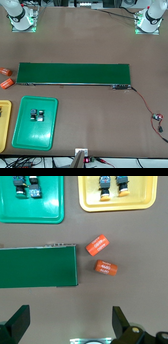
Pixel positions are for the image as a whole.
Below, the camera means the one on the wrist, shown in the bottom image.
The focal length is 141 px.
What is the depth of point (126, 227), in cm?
53.7
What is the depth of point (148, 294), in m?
0.605
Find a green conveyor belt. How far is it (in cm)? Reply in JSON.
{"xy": [19, 266], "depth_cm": 51.0}
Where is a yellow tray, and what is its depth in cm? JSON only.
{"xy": [87, 205], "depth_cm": 51.1}
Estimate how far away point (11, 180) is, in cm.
50.1
